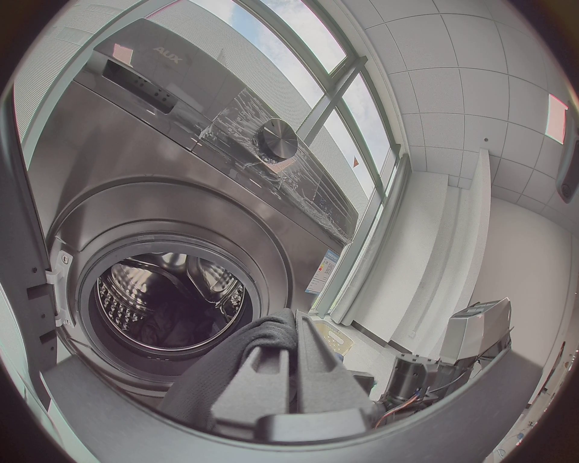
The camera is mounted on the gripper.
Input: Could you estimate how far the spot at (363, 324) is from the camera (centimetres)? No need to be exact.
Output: Its depth is about 192 centimetres.
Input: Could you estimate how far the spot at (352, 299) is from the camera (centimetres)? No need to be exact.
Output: Its depth is about 189 centimetres.
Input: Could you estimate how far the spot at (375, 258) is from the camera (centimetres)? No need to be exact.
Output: Its depth is about 202 centimetres.
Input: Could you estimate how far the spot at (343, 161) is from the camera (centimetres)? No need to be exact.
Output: Its depth is about 147 centimetres.
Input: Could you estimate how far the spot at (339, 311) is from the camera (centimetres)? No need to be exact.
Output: Its depth is about 189 centimetres.
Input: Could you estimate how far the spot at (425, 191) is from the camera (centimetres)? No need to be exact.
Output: Its depth is about 210 centimetres.
